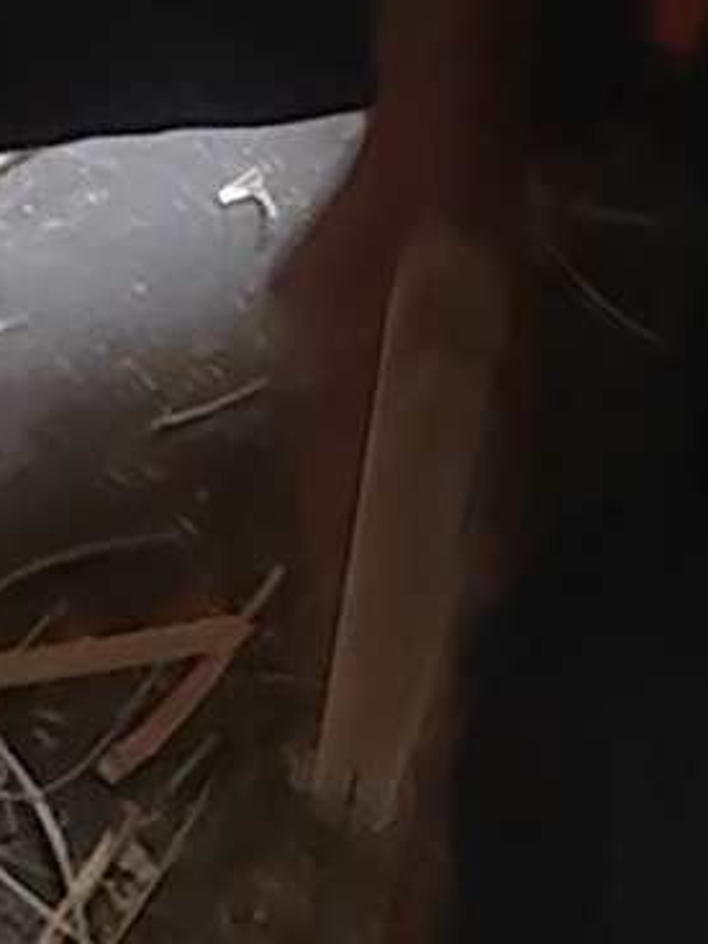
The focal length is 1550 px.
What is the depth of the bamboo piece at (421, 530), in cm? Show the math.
Edges: (463, 237), (364, 827)
True size ≈ 13.2 cm
Apparent size = sqrt((463 - 364)^2 + (827 - 237)^2) = 598 px
Depth = focal length * true size / apparent size = 1550 * 13.2 / 598 = 34.2 cm
